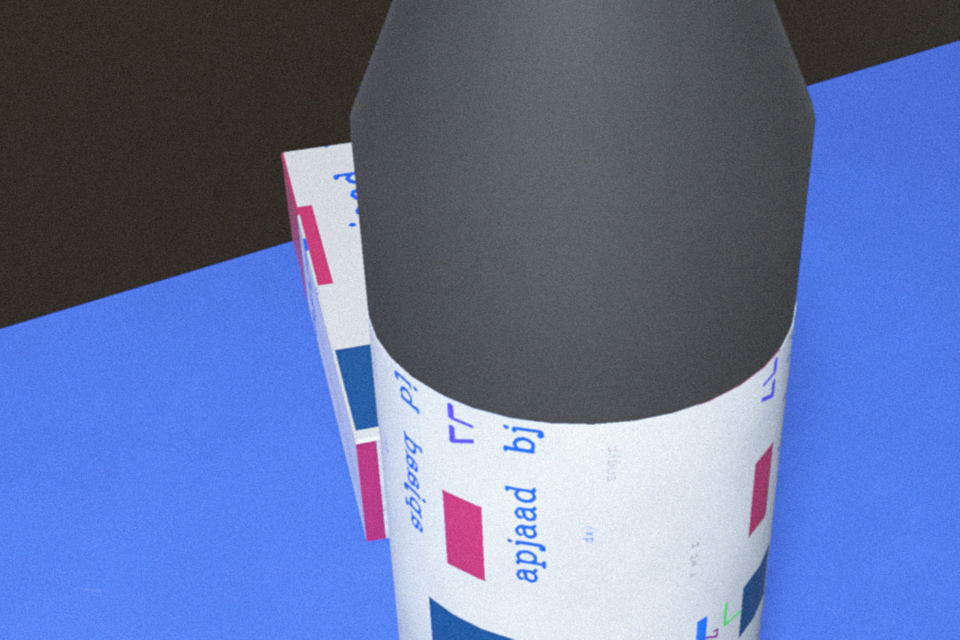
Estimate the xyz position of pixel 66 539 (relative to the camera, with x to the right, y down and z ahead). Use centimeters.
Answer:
(-12.1, 6.4, 43.3)

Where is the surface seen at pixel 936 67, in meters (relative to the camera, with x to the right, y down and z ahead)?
(0.204, -0.113, 0.659)

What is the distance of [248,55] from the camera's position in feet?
7.419

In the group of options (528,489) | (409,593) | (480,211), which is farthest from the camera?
(409,593)

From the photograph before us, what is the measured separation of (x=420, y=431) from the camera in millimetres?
250

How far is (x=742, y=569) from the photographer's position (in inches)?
10.63

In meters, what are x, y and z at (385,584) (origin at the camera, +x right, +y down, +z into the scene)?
(-0.026, 0.074, 0.413)

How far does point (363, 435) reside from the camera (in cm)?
40.6

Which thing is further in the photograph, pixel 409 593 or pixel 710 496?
pixel 409 593

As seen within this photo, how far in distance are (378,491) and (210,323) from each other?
13.1 cm

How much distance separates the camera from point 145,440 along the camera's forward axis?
0.468m

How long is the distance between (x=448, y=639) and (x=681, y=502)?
0.058 m

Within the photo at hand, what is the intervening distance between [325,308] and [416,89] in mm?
241

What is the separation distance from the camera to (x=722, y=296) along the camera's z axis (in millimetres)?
226

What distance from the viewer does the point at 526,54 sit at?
0.208m

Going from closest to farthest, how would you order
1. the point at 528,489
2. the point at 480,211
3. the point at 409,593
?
the point at 480,211, the point at 528,489, the point at 409,593

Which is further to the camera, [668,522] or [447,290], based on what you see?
[668,522]

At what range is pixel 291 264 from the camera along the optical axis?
547mm

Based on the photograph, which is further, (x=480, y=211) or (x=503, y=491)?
(x=503, y=491)

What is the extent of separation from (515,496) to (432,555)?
0.029 meters

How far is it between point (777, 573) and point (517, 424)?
0.199 meters

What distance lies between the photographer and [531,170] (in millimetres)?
212

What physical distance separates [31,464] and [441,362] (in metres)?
0.263
